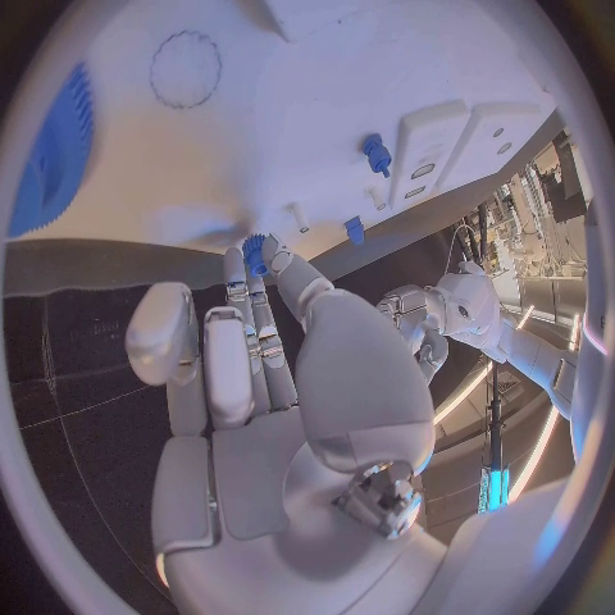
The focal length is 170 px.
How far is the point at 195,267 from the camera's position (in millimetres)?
150

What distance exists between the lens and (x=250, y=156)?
7.2 centimetres

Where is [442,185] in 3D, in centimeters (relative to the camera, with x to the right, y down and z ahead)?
(17.1, -11.8, 14.7)

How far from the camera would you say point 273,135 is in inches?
2.56

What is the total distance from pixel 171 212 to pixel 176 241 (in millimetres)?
31

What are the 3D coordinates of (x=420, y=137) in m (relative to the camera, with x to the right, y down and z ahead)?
(0.078, -0.089, 0.075)

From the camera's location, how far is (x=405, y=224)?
0.944ft

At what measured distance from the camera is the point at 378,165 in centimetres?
8.7

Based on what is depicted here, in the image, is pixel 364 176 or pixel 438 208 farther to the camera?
pixel 438 208

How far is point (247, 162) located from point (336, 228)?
149 millimetres

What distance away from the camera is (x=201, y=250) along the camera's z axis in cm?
13.0

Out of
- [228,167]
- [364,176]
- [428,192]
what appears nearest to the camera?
[228,167]

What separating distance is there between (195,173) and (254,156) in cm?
3.0

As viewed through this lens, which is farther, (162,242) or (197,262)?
(197,262)

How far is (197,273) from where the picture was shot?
165mm

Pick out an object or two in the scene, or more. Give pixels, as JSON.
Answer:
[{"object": "larger blue gear", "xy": [58, 146]}]

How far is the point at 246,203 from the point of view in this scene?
10.3 cm

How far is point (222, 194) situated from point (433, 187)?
232 millimetres
